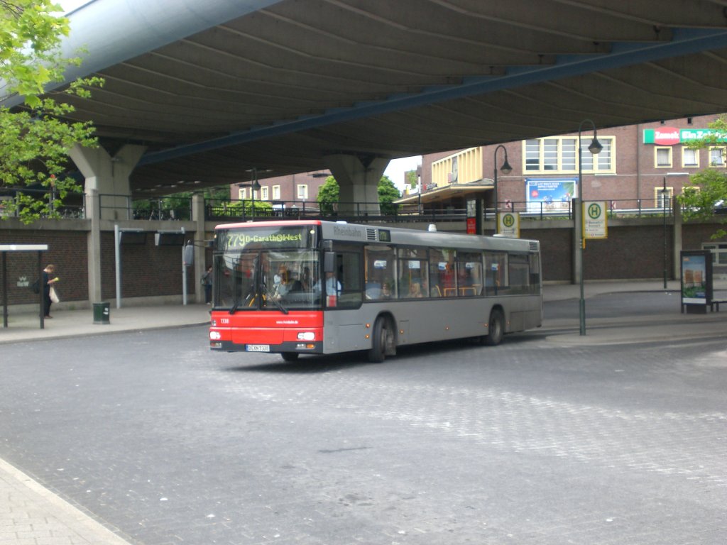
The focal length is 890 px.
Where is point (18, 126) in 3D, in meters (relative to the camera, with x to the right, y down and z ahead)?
(-11.33, -4.79, 29.14)

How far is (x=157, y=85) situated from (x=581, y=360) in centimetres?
2017

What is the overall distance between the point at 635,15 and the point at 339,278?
37.3 feet

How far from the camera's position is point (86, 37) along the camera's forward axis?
2725cm

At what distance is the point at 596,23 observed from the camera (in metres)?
23.8

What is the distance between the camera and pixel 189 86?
32281 millimetres

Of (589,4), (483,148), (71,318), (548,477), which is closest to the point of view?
(548,477)

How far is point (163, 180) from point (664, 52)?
53827mm

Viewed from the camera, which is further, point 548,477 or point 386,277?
point 386,277

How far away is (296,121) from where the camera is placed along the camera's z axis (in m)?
42.2

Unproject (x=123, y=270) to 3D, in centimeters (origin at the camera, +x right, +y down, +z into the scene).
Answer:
(-985, -10, 3641)

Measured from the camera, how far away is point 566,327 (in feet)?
89.6

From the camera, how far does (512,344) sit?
22.3 m

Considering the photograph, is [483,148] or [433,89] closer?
[433,89]

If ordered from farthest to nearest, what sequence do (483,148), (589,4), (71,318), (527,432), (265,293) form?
(483,148) > (71,318) > (589,4) > (265,293) > (527,432)

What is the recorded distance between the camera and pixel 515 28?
24781 millimetres

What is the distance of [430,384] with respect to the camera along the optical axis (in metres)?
14.3

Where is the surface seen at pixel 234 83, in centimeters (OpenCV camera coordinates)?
(-457, -672, 3153)

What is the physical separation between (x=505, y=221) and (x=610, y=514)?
2896cm

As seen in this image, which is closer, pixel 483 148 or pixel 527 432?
pixel 527 432

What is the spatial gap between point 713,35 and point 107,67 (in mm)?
18283

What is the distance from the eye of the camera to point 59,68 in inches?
1102

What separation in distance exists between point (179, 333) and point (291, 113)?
15.5 m
